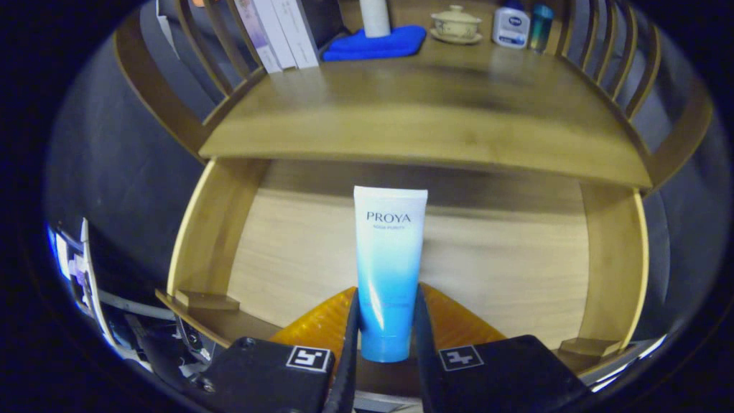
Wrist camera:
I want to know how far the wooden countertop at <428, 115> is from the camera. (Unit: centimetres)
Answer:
18.5 centimetres.
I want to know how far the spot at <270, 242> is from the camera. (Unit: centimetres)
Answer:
29.6 centimetres.
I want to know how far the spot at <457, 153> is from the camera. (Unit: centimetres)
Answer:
16.0 centimetres.
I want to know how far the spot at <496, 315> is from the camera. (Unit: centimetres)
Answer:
19.8 centimetres.
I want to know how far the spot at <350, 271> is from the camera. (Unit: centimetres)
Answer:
26.2 centimetres.
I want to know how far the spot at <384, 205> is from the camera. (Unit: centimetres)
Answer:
11.4 centimetres.
